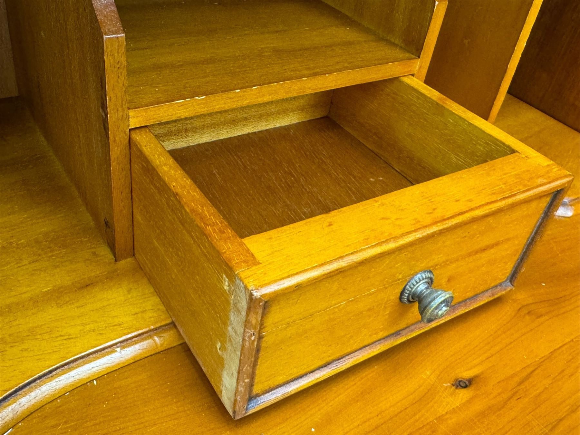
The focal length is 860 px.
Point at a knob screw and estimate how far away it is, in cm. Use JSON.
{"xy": [426, 296], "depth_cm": 42.6}
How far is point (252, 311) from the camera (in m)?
0.368
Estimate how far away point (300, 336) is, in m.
0.406
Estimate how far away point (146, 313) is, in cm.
46.2
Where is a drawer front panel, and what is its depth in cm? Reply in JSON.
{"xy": [380, 286], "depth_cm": 41.6}
